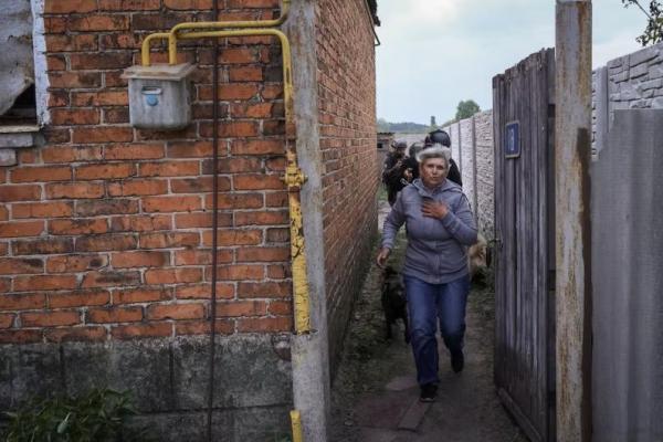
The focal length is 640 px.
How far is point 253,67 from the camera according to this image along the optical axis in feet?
11.4

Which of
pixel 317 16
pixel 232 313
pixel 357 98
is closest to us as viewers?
pixel 232 313

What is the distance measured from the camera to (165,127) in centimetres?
328

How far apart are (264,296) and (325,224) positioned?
1105 mm

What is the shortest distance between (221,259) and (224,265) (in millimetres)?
42

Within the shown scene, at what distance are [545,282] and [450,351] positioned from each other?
2.07 metres

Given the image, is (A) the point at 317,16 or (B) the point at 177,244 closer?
(B) the point at 177,244

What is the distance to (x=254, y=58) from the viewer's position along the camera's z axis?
3471 millimetres

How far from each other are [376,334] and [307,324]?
3.04 metres

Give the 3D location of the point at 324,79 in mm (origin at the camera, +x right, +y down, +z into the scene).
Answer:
(-53, -1044, 4695)

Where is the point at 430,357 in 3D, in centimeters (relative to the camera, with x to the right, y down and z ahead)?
(74, 102, 480)

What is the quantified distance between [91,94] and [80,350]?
1.42 metres

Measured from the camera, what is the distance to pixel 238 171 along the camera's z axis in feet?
11.6

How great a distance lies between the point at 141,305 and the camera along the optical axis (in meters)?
3.58

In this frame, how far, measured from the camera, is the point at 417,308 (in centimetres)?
472

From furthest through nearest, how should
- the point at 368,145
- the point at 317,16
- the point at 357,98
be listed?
the point at 368,145 → the point at 357,98 → the point at 317,16

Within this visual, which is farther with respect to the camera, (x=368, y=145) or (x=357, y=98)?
(x=368, y=145)

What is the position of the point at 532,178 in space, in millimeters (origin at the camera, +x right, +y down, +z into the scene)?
(1191, -253, 3795)

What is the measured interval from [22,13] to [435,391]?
12.3 ft

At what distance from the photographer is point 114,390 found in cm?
355

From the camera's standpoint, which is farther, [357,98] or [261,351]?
[357,98]

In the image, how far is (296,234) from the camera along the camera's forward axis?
3.51m

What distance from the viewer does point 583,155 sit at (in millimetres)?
3311
